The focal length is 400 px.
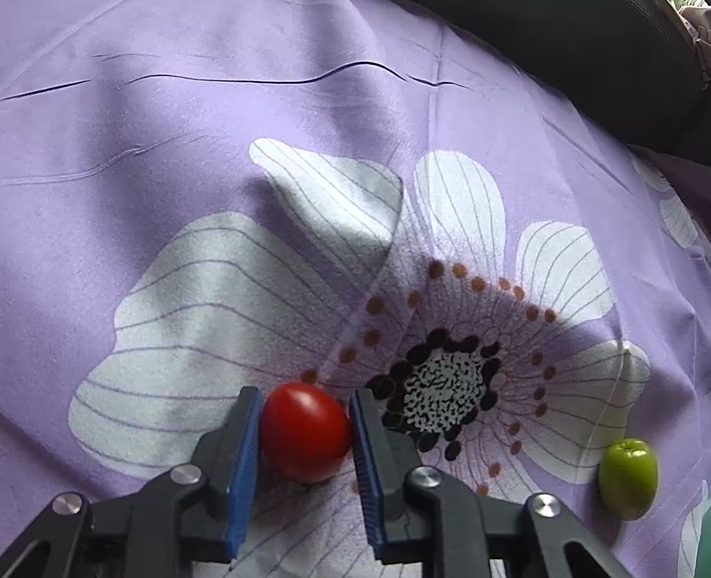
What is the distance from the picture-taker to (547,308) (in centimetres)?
14.9

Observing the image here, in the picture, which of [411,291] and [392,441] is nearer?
[392,441]

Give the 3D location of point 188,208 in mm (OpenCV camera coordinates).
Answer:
(-52, -26, 116)

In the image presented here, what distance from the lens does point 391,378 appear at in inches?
5.29

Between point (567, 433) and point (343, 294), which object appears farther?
point (567, 433)

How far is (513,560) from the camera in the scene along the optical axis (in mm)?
65

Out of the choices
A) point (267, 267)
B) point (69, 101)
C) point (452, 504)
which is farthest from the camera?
point (69, 101)

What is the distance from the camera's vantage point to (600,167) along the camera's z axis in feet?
0.992

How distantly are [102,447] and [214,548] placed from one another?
0.040 meters

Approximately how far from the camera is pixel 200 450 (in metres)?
0.084

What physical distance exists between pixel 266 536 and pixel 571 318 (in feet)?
0.471

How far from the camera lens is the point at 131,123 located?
0.465ft

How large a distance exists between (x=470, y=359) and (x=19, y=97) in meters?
0.251

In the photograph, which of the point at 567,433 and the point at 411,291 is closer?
the point at 411,291

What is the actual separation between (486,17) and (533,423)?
40.6cm

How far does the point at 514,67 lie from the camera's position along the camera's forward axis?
1.107 ft

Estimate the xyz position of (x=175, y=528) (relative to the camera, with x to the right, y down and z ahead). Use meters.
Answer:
(-0.032, 0.044, 0.058)

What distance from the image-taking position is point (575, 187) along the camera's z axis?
257 mm

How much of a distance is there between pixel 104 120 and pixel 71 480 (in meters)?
0.152

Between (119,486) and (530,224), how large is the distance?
19.5 centimetres

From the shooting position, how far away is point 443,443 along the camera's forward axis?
137 millimetres

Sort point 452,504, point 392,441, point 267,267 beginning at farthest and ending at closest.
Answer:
point 267,267 > point 392,441 > point 452,504

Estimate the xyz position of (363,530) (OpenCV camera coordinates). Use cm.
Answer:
(0.5, 8.0, 11.5)
